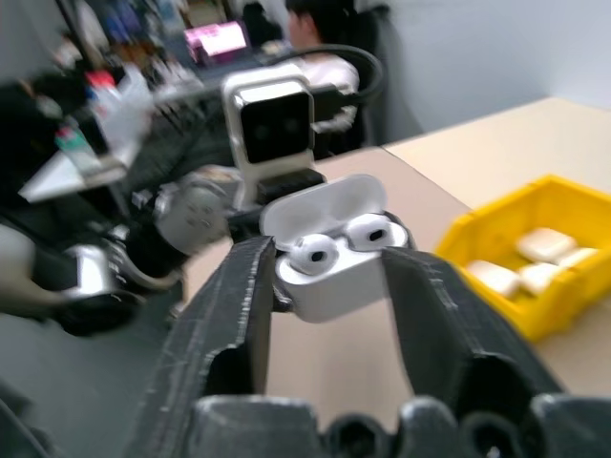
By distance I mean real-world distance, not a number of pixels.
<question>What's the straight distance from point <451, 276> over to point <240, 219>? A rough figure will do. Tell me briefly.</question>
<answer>Approximately 14 centimetres.</answer>
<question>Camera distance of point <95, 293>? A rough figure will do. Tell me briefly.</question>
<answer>30 centimetres.</answer>
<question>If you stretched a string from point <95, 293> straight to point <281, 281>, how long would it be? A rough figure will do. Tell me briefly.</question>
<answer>Somewhere around 23 centimetres.</answer>
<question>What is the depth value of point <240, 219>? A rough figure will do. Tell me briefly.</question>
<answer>Point <240, 219> sits about 19 centimetres away.</answer>
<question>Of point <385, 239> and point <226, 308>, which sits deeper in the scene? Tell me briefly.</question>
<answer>The more distant is point <385, 239>.</answer>
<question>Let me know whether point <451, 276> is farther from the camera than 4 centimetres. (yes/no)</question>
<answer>yes</answer>
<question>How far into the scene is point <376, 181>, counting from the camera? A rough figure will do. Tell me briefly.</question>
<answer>That's 15 centimetres.</answer>
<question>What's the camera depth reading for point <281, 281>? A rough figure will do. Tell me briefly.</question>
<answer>I'd say 14 centimetres.</answer>
